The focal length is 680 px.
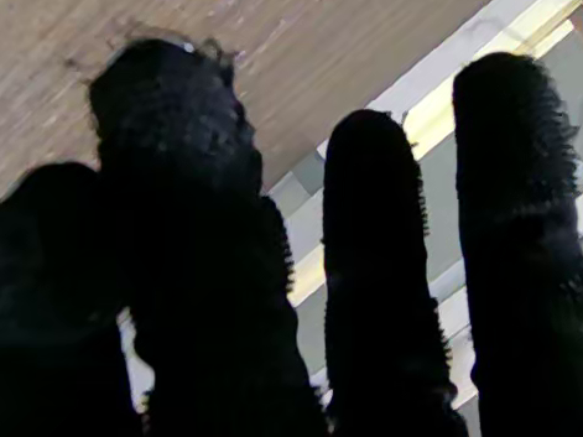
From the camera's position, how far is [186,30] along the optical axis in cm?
23.8

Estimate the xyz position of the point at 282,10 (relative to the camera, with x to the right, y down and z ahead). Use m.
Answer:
(-0.003, -0.087, 0.276)

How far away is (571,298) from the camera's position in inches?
4.06

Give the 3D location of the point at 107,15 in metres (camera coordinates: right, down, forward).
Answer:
(-0.054, -0.060, 0.198)

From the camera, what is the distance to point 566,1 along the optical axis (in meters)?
0.483

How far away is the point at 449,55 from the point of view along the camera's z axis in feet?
1.651

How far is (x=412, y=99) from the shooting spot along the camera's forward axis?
1.703ft

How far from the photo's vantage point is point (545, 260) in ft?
0.340

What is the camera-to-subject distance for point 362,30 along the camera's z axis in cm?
36.7

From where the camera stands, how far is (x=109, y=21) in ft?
0.660

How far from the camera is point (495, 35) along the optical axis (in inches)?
19.61
